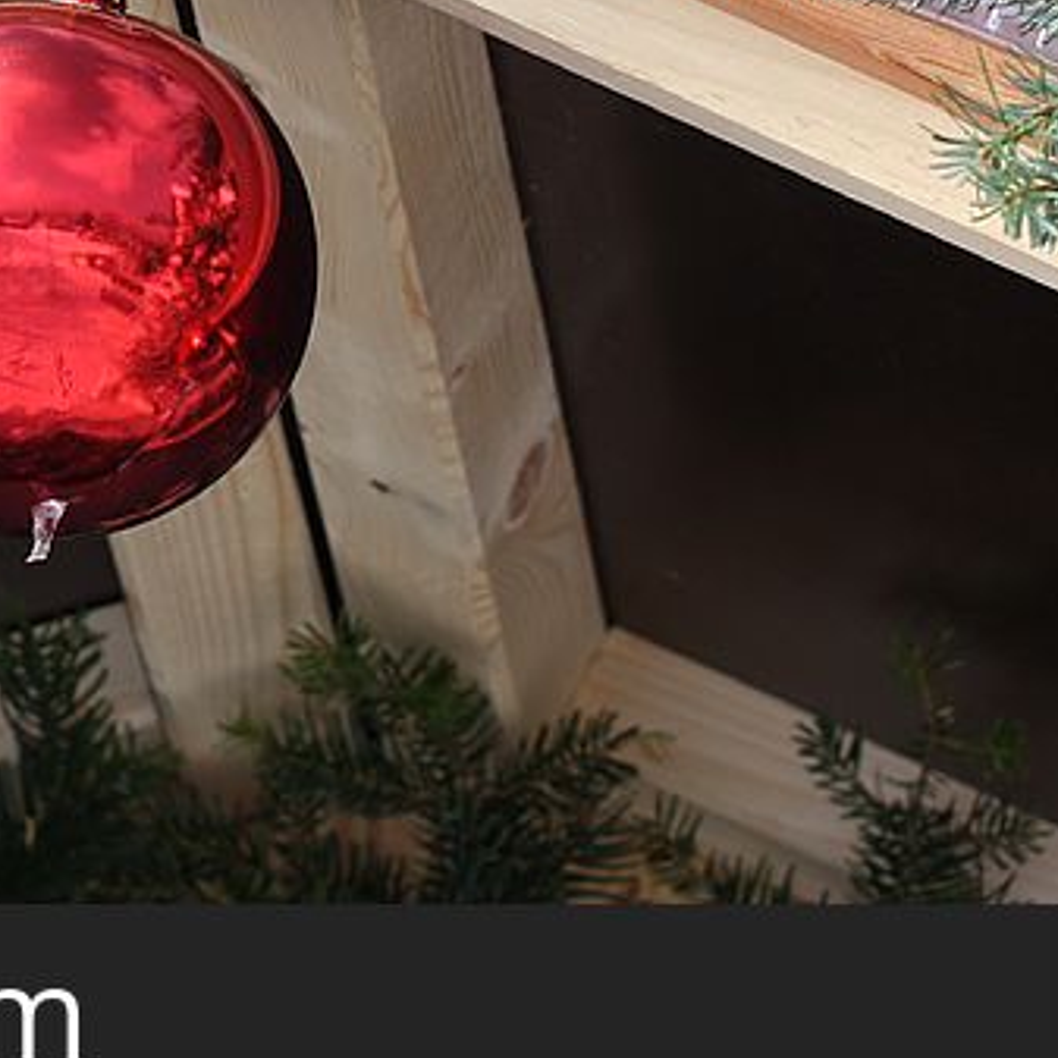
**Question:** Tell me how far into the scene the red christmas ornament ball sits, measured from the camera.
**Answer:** 1.52 m.

